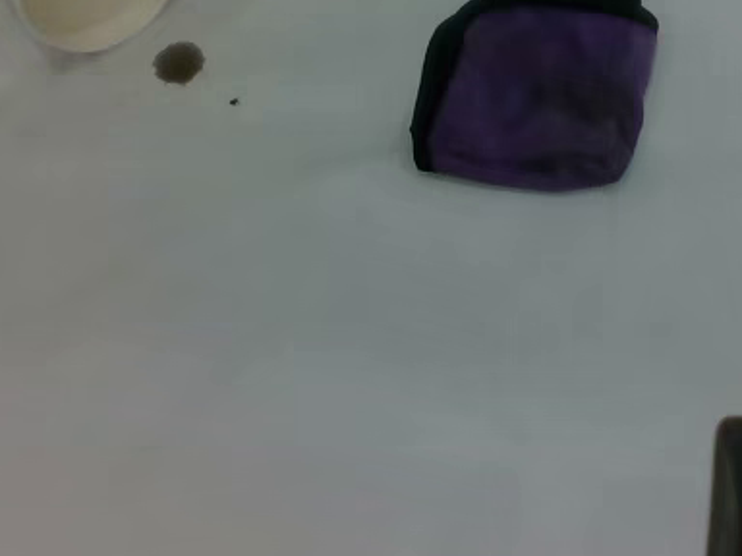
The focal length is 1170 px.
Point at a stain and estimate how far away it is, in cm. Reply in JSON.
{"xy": [180, 60], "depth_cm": 59.4}
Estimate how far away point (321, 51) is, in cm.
59.1
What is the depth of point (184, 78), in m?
0.588
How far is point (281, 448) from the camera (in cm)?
48.4
